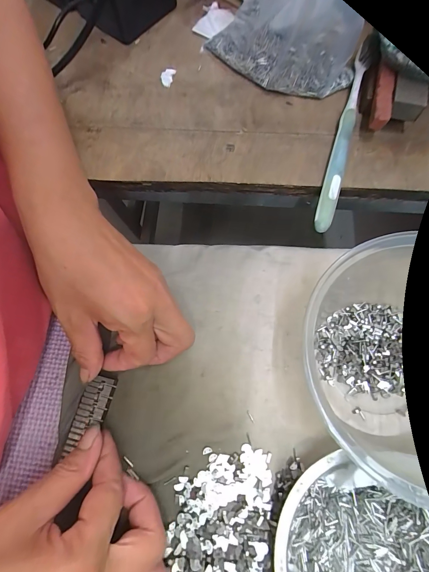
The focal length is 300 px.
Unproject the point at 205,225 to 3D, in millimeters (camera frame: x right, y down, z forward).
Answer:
(-11, -75, 375)

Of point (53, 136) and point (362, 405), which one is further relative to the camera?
point (362, 405)

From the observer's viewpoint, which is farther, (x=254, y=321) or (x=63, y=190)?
(x=254, y=321)

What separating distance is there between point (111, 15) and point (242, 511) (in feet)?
1.392

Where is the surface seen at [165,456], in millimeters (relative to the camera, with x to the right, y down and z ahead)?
(-34, 118, 209)

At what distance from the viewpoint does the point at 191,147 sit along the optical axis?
0.842 ft

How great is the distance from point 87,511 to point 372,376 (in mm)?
205

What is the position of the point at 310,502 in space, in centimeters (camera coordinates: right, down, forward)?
(6.4, 14.4, 20.1)

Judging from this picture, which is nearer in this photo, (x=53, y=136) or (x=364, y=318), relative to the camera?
(x=53, y=136)

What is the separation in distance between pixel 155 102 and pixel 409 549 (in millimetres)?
386

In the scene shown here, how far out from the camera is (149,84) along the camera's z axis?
0.925ft

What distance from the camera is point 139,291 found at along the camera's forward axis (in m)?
0.181

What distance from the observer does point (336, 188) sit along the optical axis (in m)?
0.229

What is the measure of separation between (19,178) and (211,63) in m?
0.213

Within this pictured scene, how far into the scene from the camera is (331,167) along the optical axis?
235mm

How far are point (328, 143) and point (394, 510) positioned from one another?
27.1cm

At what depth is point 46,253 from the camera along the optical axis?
17.2cm

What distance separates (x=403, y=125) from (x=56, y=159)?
271 millimetres

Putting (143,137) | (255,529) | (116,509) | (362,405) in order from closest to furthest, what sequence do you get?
(116,509)
(255,529)
(362,405)
(143,137)

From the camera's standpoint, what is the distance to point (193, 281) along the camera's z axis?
9.73 inches

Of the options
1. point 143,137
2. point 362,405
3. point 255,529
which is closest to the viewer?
point 255,529

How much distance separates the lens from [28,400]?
225 mm

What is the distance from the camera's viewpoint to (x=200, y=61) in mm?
289
